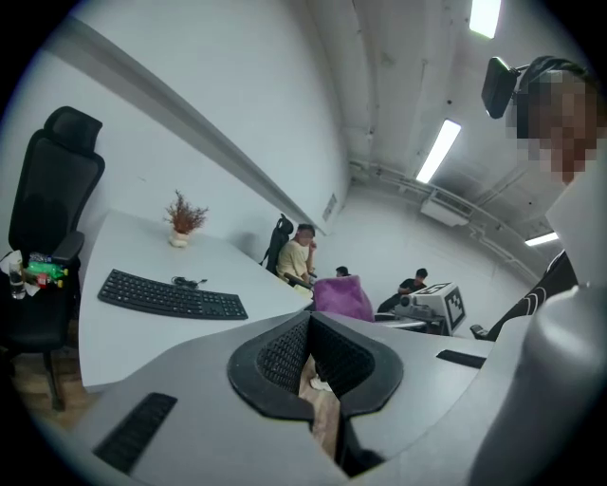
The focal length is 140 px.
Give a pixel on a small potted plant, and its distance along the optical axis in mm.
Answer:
(180, 216), 599 mm

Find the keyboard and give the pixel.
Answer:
(170, 295)

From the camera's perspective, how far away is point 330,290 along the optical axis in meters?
0.196

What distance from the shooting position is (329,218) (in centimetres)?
317.5

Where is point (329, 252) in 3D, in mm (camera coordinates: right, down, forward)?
(555, 260, 3466)

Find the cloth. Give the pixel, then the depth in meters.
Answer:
[340, 295], 0.192 meters

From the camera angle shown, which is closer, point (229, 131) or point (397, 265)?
point (229, 131)

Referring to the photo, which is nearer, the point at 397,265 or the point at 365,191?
the point at 397,265

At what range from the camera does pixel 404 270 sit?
9.321ft

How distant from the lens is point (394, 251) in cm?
298.7

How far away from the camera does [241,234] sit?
1469 mm

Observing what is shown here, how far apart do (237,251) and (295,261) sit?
20.82 inches

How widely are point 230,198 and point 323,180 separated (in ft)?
5.141

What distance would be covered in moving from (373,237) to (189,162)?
11.243 ft

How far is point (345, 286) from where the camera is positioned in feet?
0.657

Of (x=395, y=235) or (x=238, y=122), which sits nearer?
(x=238, y=122)

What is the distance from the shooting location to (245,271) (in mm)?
829

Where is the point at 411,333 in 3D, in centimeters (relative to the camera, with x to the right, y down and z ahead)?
(6.2, 5.4, 6.5)

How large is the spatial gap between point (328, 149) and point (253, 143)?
138.2 centimetres

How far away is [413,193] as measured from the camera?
2.970 metres
